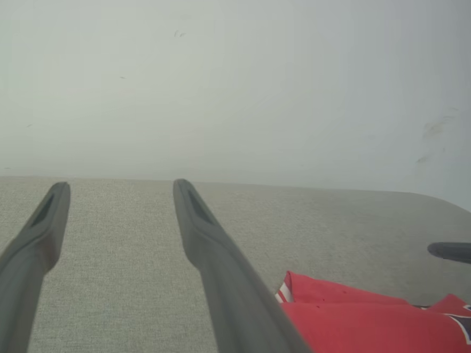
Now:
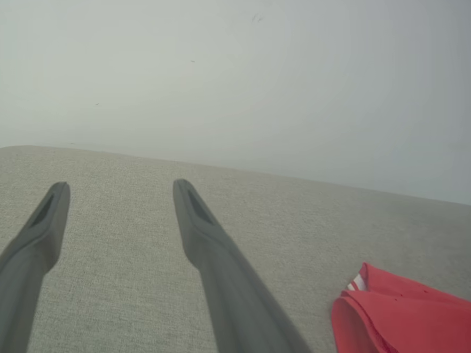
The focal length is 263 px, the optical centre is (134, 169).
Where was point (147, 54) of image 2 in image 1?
[76, 73]
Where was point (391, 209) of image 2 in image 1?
[314, 207]
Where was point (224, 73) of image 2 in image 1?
[154, 88]
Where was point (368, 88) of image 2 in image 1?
[286, 94]
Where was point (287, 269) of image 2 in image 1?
hidden
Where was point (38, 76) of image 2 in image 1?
out of view
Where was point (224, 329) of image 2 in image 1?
on the gripper
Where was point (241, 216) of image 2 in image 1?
[175, 234]
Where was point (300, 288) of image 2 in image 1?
hidden
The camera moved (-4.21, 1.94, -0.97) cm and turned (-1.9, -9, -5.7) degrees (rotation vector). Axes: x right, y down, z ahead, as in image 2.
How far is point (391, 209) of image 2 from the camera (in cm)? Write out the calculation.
Same point in image 1: (314, 207)
Lens distortion: too large to triangulate
Estimated depth ≈ 39.1 cm
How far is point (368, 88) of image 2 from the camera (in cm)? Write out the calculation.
Same point in image 1: (286, 94)
Lens distortion: too large to triangulate
Estimated depth ≈ 52.8 cm
